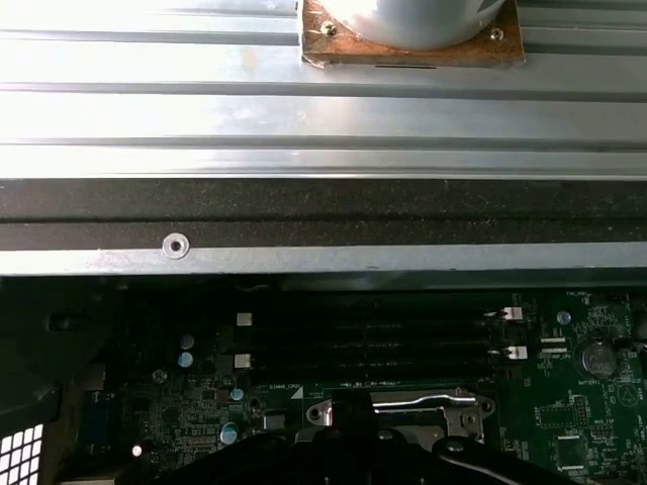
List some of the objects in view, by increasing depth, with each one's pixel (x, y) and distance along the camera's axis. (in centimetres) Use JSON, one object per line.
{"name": "silver metal washer", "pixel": [175, 246], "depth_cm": 7.6}
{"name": "black memory slot", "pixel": [258, 335], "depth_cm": 21.4}
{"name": "black memory slot", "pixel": [360, 368], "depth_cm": 21.6}
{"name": "black memory slot", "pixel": [315, 351], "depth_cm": 21.6}
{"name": "black memory slot", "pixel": [272, 324], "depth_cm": 21.8}
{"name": "black memory slot", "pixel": [306, 307], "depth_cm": 22.2}
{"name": "green motherboard", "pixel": [559, 374], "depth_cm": 22.5}

